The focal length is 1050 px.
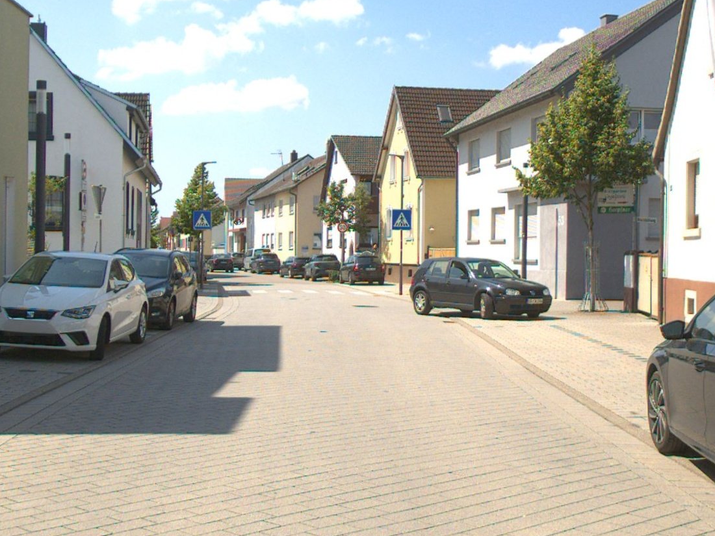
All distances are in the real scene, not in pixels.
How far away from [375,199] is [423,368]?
51.0 m

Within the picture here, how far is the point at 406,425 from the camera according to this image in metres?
9.58

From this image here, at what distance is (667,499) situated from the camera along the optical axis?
6979 mm

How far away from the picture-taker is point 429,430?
9.39 meters

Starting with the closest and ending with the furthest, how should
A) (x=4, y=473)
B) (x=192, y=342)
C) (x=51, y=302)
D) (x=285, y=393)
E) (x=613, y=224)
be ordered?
(x=4, y=473) → (x=285, y=393) → (x=51, y=302) → (x=192, y=342) → (x=613, y=224)

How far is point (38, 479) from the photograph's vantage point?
711 centimetres

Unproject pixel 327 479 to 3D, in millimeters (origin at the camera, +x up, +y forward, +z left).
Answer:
(-1358, 7096, 206)

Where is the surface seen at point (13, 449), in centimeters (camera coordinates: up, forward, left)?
(-136, 820, 270)

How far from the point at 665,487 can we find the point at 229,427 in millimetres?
3789

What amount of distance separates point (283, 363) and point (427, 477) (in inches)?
295

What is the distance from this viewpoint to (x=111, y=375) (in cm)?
1332

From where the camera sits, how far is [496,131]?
138ft

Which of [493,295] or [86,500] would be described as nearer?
[86,500]

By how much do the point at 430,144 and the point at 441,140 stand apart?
848 mm

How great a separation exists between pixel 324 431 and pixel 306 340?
935cm

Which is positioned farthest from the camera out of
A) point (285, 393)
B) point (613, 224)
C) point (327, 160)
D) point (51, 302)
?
point (327, 160)

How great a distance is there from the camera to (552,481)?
7.30 metres

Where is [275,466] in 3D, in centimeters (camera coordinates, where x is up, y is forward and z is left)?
(-137, 762, 60)

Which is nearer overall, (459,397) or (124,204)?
(459,397)

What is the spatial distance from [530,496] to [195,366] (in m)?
8.31

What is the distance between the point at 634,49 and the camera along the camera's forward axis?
115ft

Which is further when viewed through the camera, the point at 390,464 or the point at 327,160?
the point at 327,160

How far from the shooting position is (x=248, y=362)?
48.6 feet
